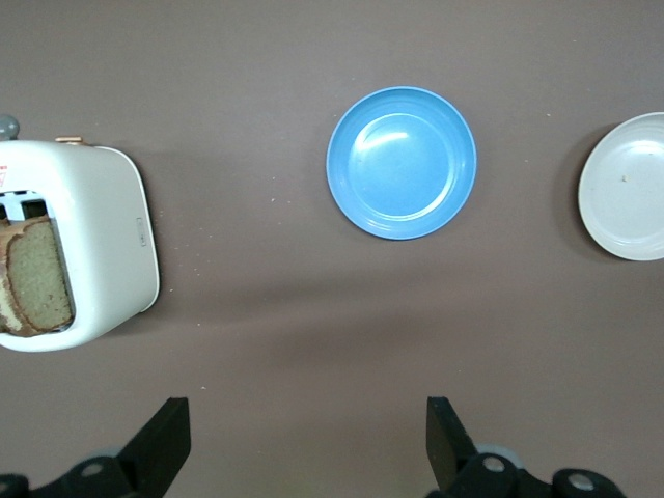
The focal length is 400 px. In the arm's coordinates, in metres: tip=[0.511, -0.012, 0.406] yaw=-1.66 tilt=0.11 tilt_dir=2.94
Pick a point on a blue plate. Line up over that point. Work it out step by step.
Blue plate: pixel (402, 156)
Going straight down, the gripper lands at: (331, 239)
Error right in the picture: about 0.098 m
Error up in the picture: about 0.113 m
Picture right, in the arm's axes = (cos(yaw), sin(yaw)) = (cos(-1.66), sin(-1.66)) = (-0.089, -0.996)
Picture up, in the arm's axes = (-sin(yaw), cos(yaw)) = (0.996, -0.089)
Move = error right * picture right + error up * picture up = 0.098 * (-0.089, -0.996) + 0.113 * (0.996, -0.089) = (0.104, -0.108) m
Target = tip + move = (0.511, -0.012) + (0.104, -0.108) = (0.615, -0.120) m
Length of the move = sqrt(0.104^2 + (-0.108)^2) = 0.150 m
Lined up to begin with (within 0.02 m)? 0.150 >= 0.02, so no
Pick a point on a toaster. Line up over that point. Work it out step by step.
Toaster: pixel (70, 181)
Going straight down, the gripper lands at: (331, 239)
Error right in the picture: about -0.260 m
Error up in the picture: about 0.090 m
Picture right, in the arm's axes = (cos(yaw), sin(yaw)) = (cos(-1.66), sin(-1.66)) = (-0.089, -0.996)
Picture up, in the arm's axes = (-sin(yaw), cos(yaw)) = (0.996, -0.089)
Move = error right * picture right + error up * picture up = -0.260 * (-0.089, -0.996) + 0.090 * (0.996, -0.089) = (0.113, 0.251) m
Target = tip + move = (0.511, -0.012) + (0.113, 0.251) = (0.624, 0.239) m
Length of the move = sqrt(0.113^2 + 0.251^2) = 0.275 m
Lined up to begin with (within 0.02 m)? 0.275 >= 0.02, so no
